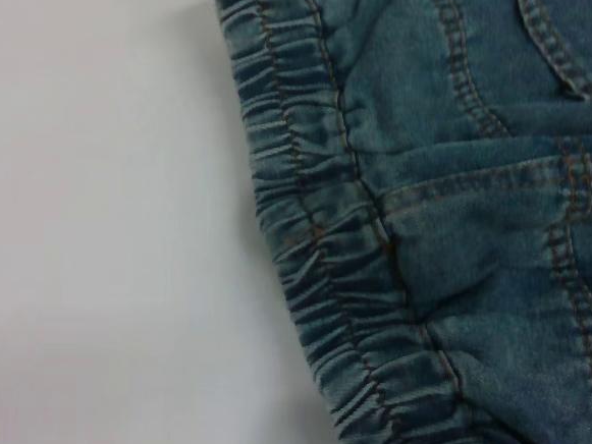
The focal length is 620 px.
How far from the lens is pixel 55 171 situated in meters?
0.248

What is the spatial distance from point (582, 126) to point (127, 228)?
0.579 feet

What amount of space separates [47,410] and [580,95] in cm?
22.9

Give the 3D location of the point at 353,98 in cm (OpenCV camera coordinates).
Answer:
(2.2, -4.8, 24.3)

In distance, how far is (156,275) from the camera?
0.229 metres

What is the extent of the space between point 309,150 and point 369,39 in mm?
53

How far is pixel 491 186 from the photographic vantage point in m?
0.222

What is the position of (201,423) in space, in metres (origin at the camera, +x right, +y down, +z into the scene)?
(-0.032, 0.068, 0.210)

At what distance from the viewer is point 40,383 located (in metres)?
0.218

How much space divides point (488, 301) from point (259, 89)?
0.383 feet

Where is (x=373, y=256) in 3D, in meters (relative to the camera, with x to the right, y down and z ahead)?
(0.028, 0.012, 0.220)

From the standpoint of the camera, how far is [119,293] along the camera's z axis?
0.228 m

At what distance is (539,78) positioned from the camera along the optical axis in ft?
0.822

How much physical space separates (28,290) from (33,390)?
0.037 metres

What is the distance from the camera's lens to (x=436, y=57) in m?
0.248

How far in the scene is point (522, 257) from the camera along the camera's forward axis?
0.219 metres

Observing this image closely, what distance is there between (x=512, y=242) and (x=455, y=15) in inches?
3.88

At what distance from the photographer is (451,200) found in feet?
0.723
